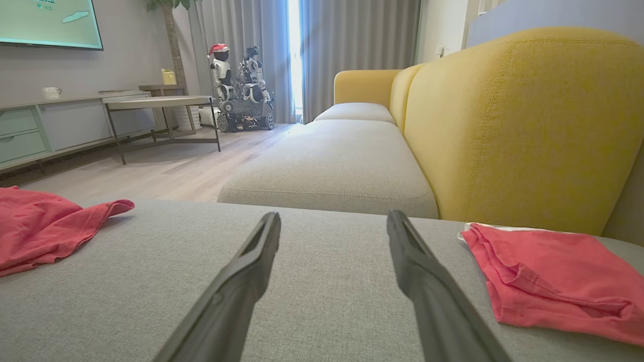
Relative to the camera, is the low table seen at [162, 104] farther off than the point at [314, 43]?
nope
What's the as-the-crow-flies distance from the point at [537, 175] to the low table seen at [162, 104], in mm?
about 2203 mm
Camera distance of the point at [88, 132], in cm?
about 211.3 cm
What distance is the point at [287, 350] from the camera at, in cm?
about 20.2 cm
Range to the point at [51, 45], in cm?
about 203.2 cm
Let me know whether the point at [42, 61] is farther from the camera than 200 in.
nope
